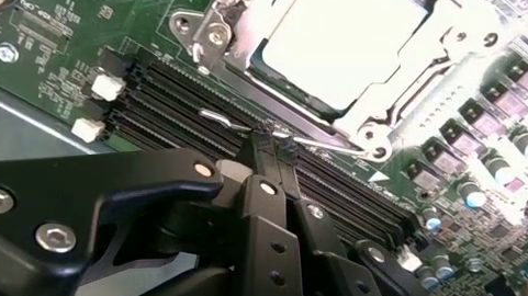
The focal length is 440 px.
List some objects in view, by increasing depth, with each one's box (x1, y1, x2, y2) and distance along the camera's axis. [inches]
1. black RAM slot: [109, 54, 417, 248], 6.7 in
2. cylindrical capacitor: [485, 157, 516, 185], 6.8 in
3. cylindrical capacitor: [458, 181, 487, 208], 7.1 in
4. cylindrical capacitor: [422, 206, 441, 232], 7.5 in
5. cylindrical capacitor: [431, 254, 453, 280], 8.1 in
6. cylindrical capacitor: [415, 265, 439, 289], 8.2 in
7. cylindrical capacitor: [465, 258, 484, 273], 8.3 in

